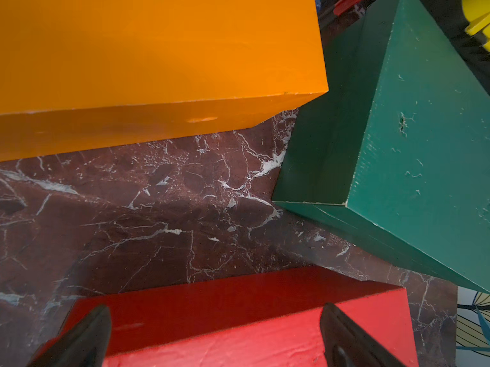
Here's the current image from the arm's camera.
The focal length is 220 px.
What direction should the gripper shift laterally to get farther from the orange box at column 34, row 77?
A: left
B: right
B
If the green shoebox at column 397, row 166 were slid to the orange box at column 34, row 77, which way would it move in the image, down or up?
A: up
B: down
A
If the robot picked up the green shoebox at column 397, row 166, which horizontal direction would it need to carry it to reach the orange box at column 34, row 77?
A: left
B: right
A
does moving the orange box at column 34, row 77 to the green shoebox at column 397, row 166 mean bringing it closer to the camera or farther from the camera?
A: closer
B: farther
B
